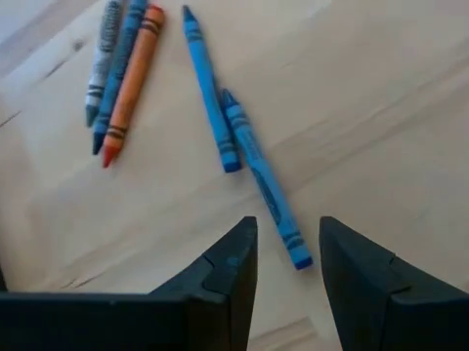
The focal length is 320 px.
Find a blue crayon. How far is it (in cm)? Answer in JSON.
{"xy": [275, 196], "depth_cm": 14.3}
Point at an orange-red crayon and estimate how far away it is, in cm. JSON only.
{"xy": [153, 20], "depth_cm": 16.8}
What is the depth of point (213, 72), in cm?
16.1
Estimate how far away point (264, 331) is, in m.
0.148
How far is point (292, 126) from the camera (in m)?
0.148
